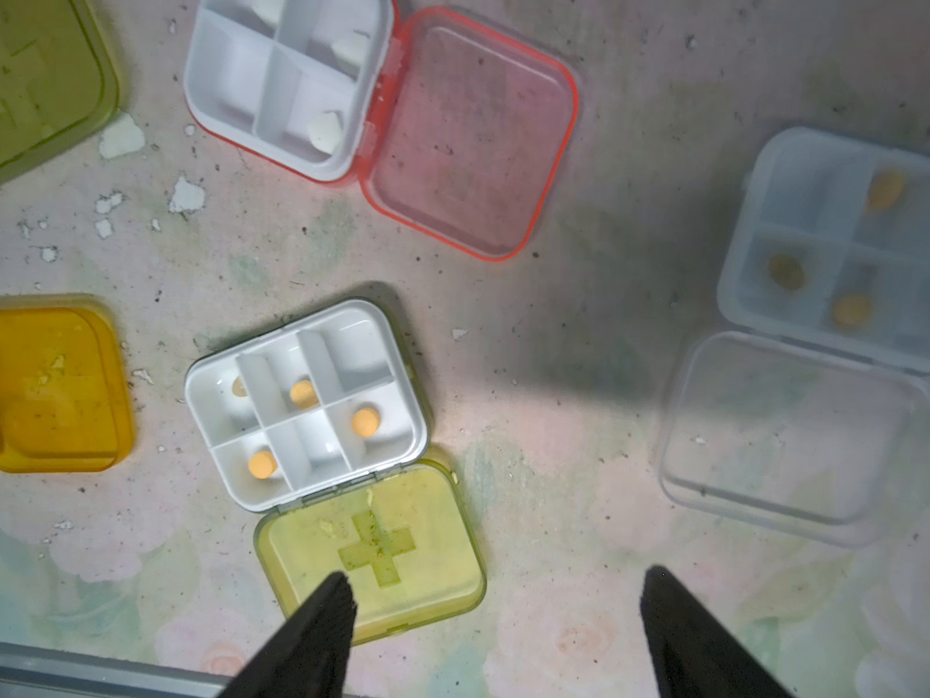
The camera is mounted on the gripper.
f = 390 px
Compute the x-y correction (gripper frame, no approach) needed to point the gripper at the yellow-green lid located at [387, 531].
Move the gripper 0.05 m left and 0.06 m down.
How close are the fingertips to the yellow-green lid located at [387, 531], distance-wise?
0.11 m, roughly.
